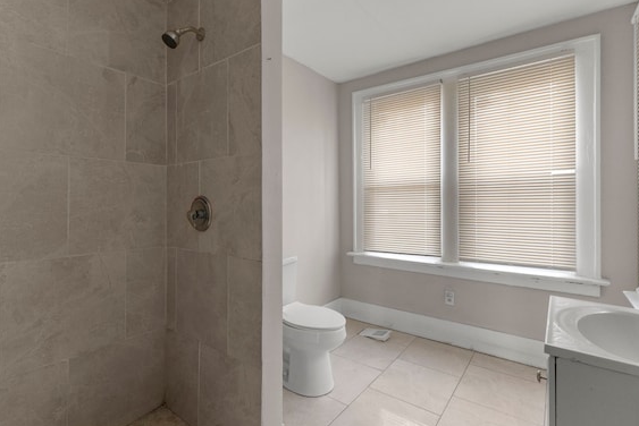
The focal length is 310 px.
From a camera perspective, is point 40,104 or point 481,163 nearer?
point 40,104

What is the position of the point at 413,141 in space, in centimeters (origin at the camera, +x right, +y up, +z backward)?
(84, 65, -274)

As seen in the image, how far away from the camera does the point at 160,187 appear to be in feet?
4.20

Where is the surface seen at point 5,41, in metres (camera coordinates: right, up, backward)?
(-0.92, 0.51, -0.92)

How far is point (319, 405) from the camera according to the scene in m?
1.79

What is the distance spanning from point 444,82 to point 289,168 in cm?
147

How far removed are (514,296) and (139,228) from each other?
244 centimetres

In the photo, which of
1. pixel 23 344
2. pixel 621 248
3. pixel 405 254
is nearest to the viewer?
pixel 23 344

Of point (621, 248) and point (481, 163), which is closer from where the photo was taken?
point (621, 248)

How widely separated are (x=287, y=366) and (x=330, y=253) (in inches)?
49.3

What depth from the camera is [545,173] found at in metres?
2.15

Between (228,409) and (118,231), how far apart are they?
0.75m

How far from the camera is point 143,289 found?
1.23 m

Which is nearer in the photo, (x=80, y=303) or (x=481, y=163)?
(x=80, y=303)

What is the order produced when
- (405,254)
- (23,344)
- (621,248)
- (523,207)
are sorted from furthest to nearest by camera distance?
(405,254), (523,207), (621,248), (23,344)

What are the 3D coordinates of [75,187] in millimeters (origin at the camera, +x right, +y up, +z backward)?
(-826, 87, -1061)

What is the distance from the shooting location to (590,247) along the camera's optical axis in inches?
78.1

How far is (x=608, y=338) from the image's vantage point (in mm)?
1119

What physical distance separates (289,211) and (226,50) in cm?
160

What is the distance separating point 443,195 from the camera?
256cm

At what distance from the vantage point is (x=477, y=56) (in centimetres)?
237

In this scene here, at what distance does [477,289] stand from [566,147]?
3.89ft

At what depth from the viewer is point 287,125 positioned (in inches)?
98.8
